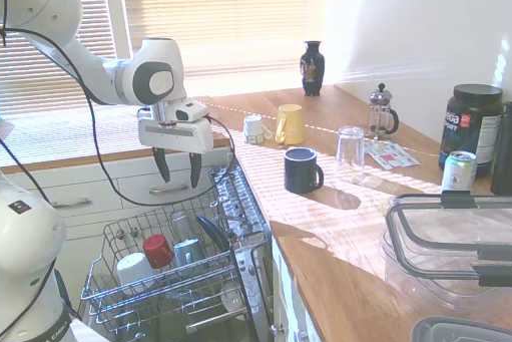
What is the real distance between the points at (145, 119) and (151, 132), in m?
0.034
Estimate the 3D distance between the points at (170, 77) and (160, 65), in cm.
3.5
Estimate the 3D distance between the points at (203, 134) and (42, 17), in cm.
39.7
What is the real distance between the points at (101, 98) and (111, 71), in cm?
6.8
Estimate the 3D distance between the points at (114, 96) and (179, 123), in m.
0.151
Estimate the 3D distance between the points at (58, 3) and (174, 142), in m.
0.410
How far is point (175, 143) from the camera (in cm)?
91.5
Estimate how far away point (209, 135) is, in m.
0.890
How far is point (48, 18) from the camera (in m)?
0.570
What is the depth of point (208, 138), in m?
0.887
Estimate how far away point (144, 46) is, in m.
0.812
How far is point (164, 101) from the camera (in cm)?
85.9
